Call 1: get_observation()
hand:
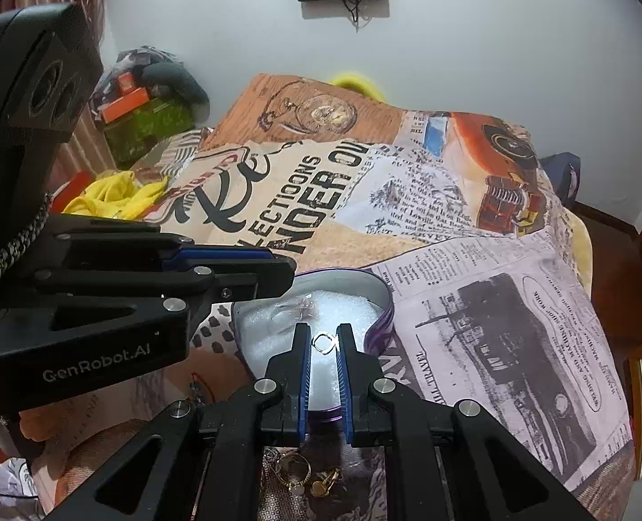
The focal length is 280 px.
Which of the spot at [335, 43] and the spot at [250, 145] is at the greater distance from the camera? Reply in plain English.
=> Of the spot at [335, 43] and the spot at [250, 145], the camera is farther from the spot at [335, 43].
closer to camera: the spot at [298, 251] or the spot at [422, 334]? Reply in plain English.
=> Comparing the spot at [298, 251] and the spot at [422, 334], the smaller distance from the camera belongs to the spot at [422, 334].
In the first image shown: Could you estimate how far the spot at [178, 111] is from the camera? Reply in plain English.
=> The photo places the spot at [178, 111] at a depth of 136.0 centimeters.
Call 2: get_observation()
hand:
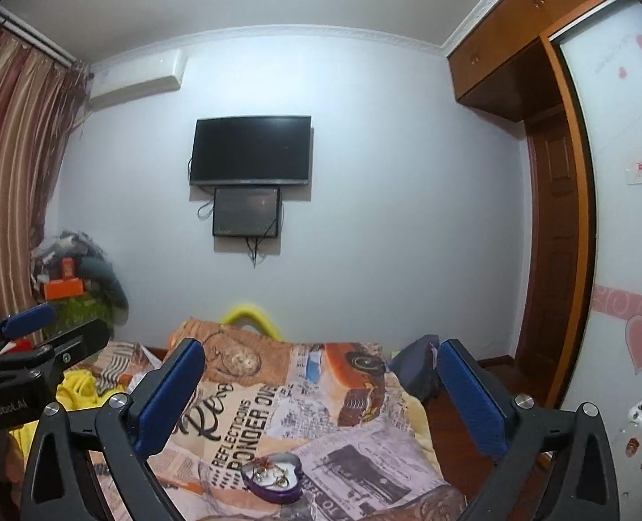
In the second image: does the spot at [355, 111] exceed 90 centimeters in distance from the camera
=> yes
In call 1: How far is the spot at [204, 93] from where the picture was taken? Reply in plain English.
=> The distance from the camera to the spot at [204, 93] is 137.7 centimeters.
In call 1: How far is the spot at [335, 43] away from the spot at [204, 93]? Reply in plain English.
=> Between the spot at [335, 43] and the spot at [204, 93], the distance is 86.5 centimeters.
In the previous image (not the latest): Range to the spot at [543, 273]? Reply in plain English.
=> From where the picture was taken, the spot at [543, 273] is about 19.4 centimeters away.
